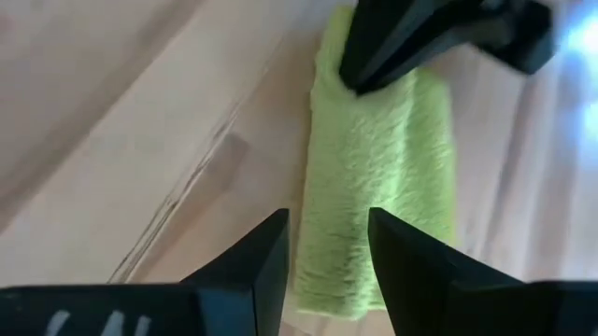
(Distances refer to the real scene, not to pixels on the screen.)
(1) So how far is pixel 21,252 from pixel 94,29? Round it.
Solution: about 3 inches
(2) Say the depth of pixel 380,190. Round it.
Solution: about 6 inches
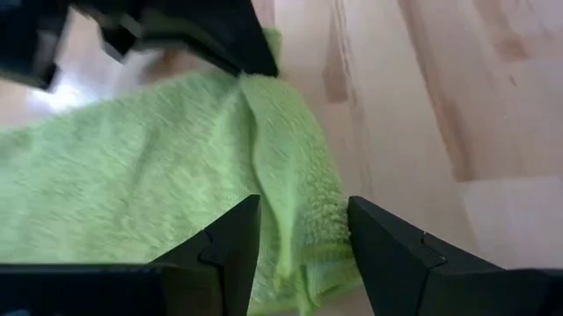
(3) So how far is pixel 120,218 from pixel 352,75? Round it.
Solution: about 6 inches
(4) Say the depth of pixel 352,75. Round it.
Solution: about 7 inches
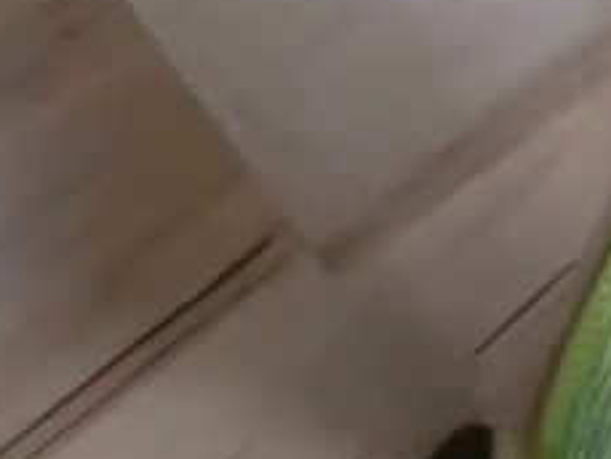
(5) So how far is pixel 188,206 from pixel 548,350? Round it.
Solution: about 2 inches
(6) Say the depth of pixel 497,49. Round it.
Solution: about 4 inches
